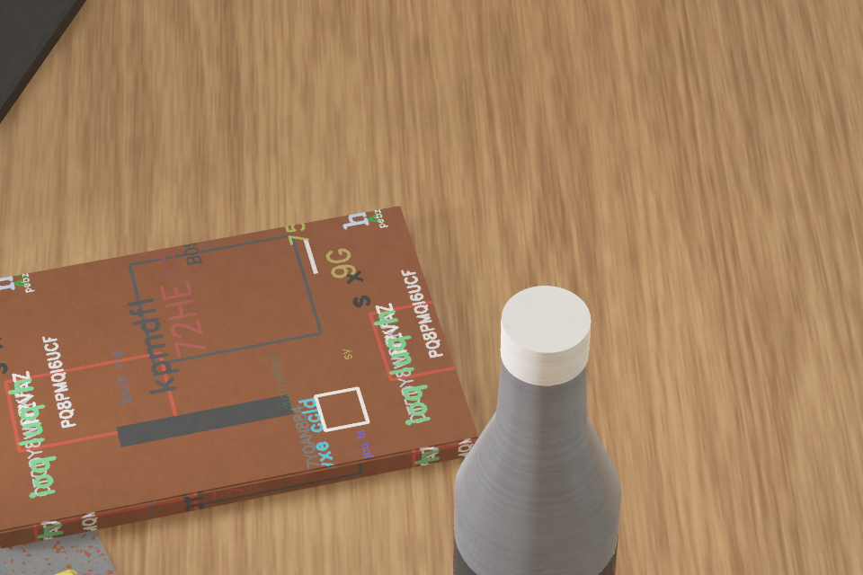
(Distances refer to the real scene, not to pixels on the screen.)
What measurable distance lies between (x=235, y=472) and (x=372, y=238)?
14.4 cm

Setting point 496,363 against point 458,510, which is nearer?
point 458,510

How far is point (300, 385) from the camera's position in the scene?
1236 millimetres

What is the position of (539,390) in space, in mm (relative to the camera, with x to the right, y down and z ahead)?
(37, 35, 975)

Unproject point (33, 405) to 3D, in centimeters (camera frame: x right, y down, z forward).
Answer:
(-16.9, 5.0, 122.8)

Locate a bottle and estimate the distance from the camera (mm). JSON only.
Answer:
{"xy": [538, 455], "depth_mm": 998}

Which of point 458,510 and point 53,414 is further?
point 53,414

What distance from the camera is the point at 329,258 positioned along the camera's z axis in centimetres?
128.5

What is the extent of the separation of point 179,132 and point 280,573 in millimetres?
262

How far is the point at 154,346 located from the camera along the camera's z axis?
4.102 ft

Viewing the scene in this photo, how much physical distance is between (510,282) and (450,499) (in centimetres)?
12.5

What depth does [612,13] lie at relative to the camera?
55.52 inches

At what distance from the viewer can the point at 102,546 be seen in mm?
1192

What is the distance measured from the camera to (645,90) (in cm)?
137.4

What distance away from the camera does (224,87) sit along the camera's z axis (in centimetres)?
137.5

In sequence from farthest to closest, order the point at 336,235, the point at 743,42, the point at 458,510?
the point at 743,42, the point at 336,235, the point at 458,510

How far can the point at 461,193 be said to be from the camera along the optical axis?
1329 millimetres

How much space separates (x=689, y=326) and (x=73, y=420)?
273mm
